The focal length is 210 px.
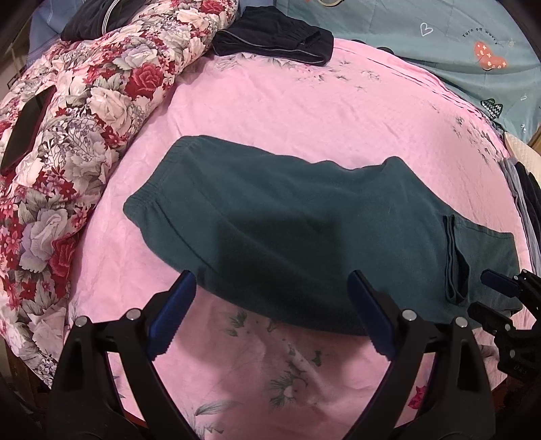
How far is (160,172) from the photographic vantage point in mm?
161

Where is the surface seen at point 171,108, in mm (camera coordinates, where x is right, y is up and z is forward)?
(-147, 160, 254)

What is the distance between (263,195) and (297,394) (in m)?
0.167

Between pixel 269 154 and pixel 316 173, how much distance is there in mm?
50

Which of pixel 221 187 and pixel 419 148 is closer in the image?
pixel 221 187

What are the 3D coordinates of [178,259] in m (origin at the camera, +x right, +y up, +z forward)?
(-0.068, -0.032, 0.142)

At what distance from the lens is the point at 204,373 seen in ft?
0.374

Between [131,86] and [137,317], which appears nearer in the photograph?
[137,317]

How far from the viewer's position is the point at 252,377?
0.378ft

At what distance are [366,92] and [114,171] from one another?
43.1 cm

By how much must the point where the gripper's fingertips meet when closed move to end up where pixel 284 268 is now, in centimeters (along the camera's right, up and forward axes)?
(1.1, -0.4, 2.0)

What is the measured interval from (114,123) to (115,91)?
0.043 meters

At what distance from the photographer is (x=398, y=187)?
0.195m

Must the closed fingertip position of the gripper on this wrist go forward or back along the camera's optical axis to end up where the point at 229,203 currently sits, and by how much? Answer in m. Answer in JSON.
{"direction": "forward", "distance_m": 0.039}

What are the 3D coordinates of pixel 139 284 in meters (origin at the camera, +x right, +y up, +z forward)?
(-0.112, -0.058, 0.145)

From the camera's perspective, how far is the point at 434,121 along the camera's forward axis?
304mm

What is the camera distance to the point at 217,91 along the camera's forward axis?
27.8cm

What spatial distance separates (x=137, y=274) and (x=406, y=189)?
0.935 ft

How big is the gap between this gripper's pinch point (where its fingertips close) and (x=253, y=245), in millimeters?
29

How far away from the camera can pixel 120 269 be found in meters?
0.150

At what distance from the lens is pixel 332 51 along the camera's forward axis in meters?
0.369

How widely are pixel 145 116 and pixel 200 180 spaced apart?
188 mm

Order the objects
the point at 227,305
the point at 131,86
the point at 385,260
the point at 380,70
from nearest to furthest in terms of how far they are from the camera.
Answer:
1. the point at 227,305
2. the point at 385,260
3. the point at 131,86
4. the point at 380,70

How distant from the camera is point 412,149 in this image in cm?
25.1

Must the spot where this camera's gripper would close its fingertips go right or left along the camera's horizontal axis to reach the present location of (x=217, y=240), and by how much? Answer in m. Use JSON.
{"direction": "left", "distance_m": 0.039}

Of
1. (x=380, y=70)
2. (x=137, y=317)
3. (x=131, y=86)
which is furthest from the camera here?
(x=380, y=70)

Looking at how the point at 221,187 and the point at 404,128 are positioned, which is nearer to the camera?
the point at 221,187
